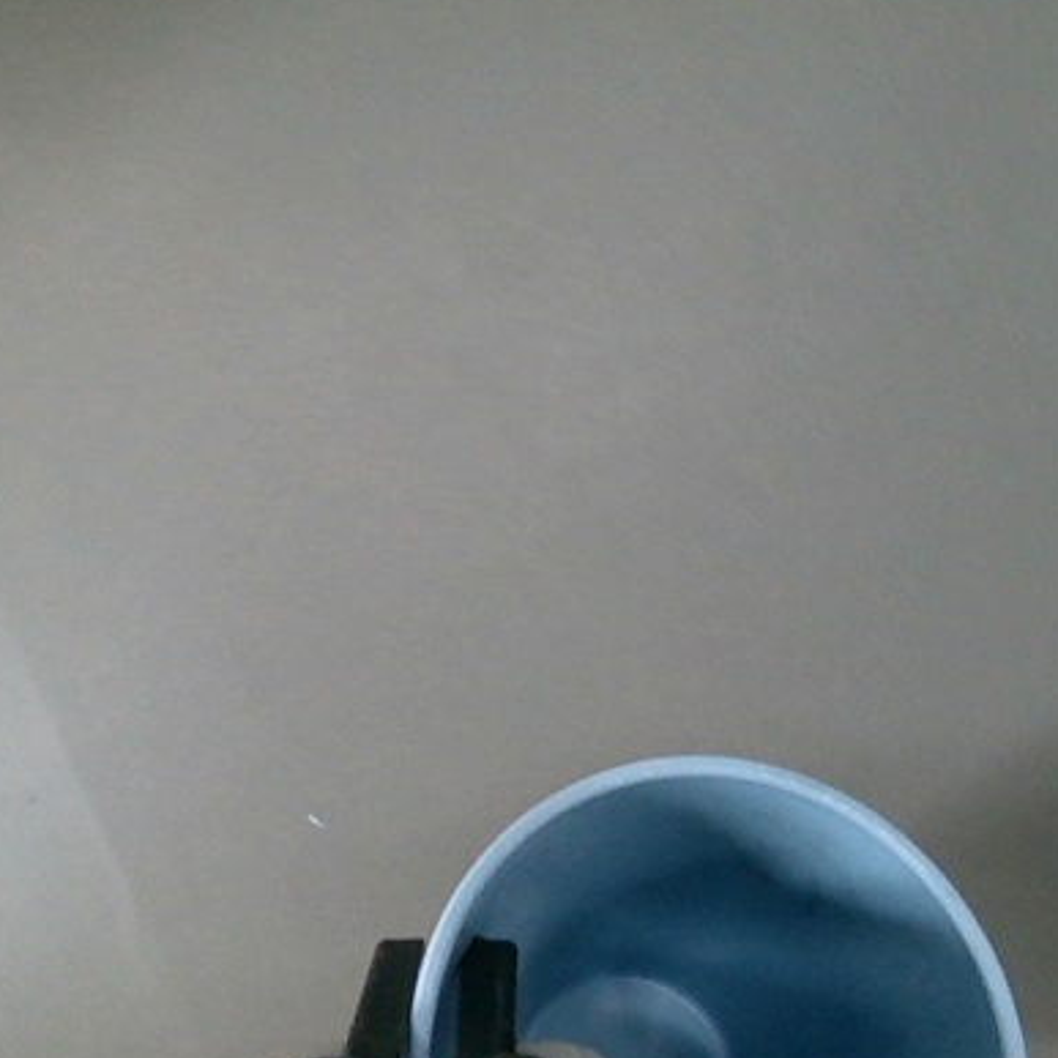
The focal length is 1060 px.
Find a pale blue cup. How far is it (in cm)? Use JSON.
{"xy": [709, 911], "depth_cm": 20.1}
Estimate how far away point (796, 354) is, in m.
0.277
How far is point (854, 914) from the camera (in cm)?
17.5
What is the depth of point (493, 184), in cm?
31.0
